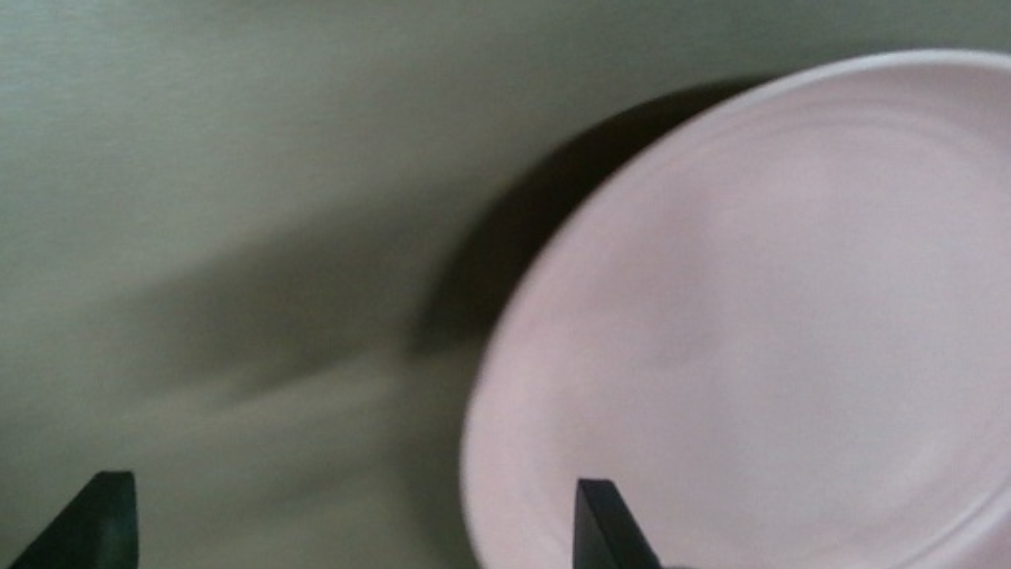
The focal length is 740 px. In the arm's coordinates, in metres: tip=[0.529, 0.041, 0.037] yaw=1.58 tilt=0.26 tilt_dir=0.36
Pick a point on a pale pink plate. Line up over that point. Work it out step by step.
Pale pink plate: at (757, 336)
Spot straight below the gripper: (352, 414)
Error right in the picture ~ 0.112 m
Error up in the picture ~ 0.018 m
Picture right, in the arm's axes = (cos(yaw), sin(yaw)) = (cos(1.58), sin(1.58)) = (-0.009, 1.000)
Picture up, in the arm's axes = (-sin(yaw), cos(yaw)) = (-1.000, -0.009)
Move = error right * picture right + error up * picture up = 0.112 * (-0.009, 1.000) + 0.018 * (-1.000, -0.009) = (-0.019, 0.112) m
Target = tip + move = (0.529, 0.041) + (-0.019, 0.112) = (0.510, 0.153) m
Length of the move = sqrt((-0.019)**2 + 0.112**2) = 0.114 m
Lined up before moving (within 0.02 m)? 0.114 >= 0.02, so no
